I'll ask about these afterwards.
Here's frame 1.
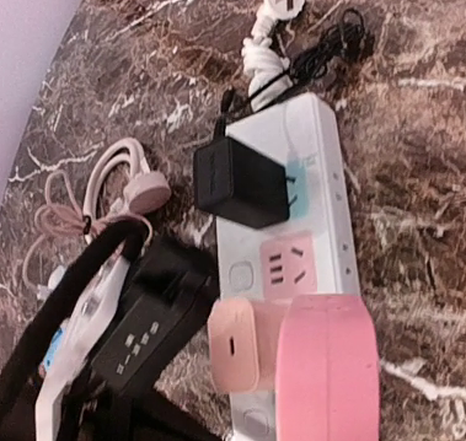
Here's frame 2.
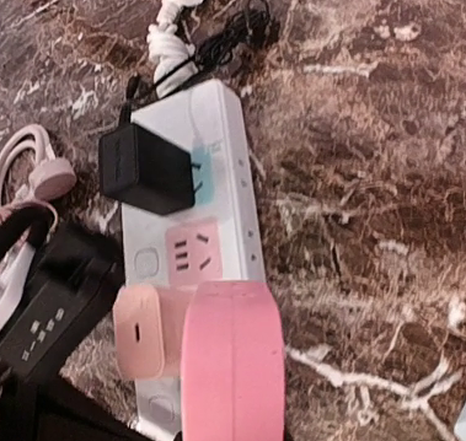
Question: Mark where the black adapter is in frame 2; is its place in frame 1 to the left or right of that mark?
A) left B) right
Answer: B

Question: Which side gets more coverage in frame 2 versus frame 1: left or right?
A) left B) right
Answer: B

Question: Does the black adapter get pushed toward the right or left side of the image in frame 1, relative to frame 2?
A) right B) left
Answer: A

